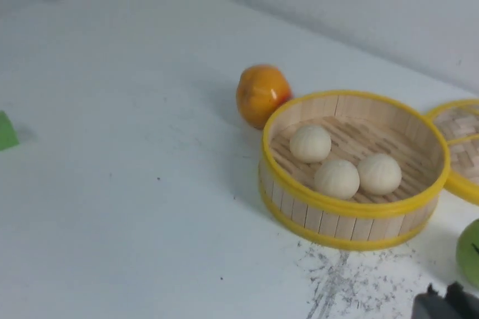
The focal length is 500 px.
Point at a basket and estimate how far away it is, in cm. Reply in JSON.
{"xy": [373, 125], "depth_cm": 68.5}
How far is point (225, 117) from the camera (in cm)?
75.5
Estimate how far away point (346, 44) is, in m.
0.915
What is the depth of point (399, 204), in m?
0.529
